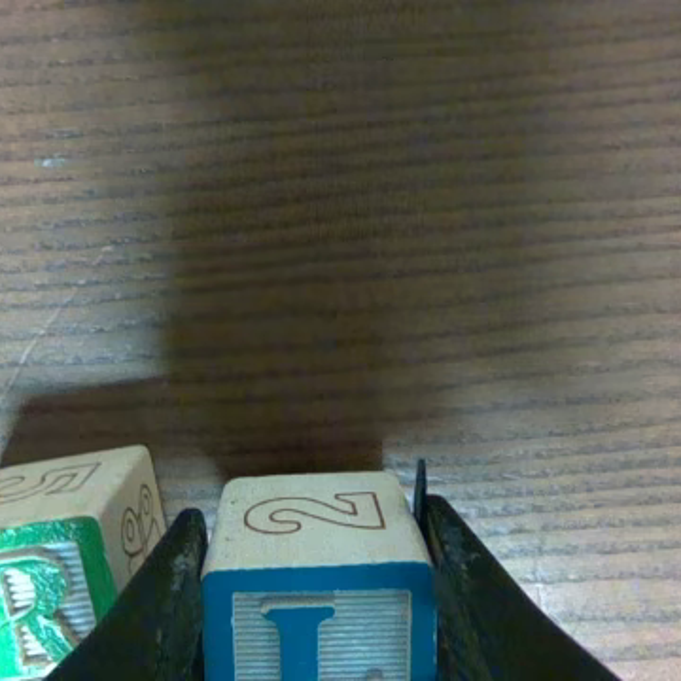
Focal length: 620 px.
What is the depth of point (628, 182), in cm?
10.7
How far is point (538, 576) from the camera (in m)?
0.12
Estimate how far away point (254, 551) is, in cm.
7.6
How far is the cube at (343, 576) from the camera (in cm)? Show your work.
Actual size ≈ 2.7 cm
Opposite edges: (203, 578), (430, 575)
Apparent size = √((430 - 203)² + (578 - 575)²) = 227 px
Distance from the camera = focal length · actual size / apparent size = 620 · 2.7 / 227 = 7.4 cm
